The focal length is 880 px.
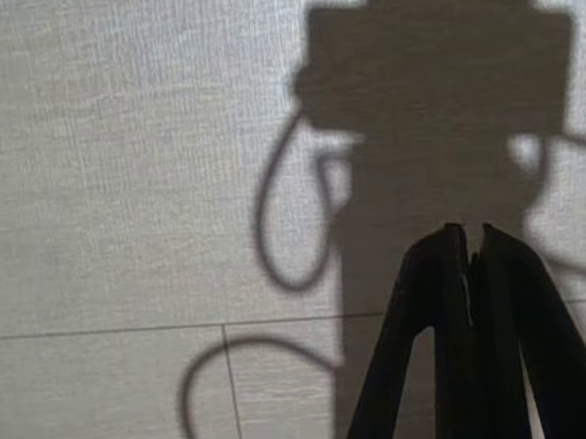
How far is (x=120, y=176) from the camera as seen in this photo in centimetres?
47.3

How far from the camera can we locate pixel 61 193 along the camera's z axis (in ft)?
1.574

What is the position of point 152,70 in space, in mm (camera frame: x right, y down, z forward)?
(-68, -74, 455)

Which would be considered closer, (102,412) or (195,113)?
(195,113)

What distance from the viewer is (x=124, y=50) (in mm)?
454

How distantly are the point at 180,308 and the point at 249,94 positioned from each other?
0.124m

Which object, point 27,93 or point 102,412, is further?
point 102,412

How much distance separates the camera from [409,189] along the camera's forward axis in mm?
456

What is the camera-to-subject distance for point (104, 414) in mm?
515

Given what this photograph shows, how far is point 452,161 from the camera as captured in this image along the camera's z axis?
0.449 m

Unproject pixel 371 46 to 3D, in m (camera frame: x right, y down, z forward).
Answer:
(0.040, -0.085, 0.438)

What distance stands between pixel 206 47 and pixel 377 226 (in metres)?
0.124

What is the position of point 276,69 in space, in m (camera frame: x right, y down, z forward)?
(-0.007, -0.074, 0.447)

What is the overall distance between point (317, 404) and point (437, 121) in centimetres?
17.5

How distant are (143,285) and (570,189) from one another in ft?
0.770

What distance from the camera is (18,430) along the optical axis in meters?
0.525

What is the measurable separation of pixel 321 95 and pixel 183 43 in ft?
0.238

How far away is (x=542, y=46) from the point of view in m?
0.427

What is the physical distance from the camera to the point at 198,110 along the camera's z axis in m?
0.458

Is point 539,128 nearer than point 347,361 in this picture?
Yes

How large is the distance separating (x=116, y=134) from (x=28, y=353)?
140 mm
